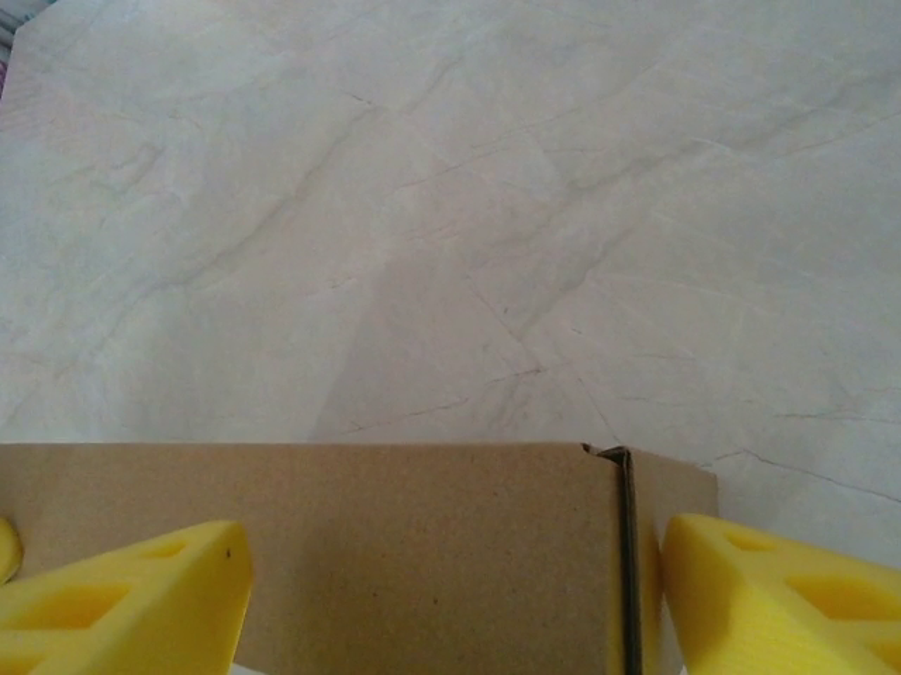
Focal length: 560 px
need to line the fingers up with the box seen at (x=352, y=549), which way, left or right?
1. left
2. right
1
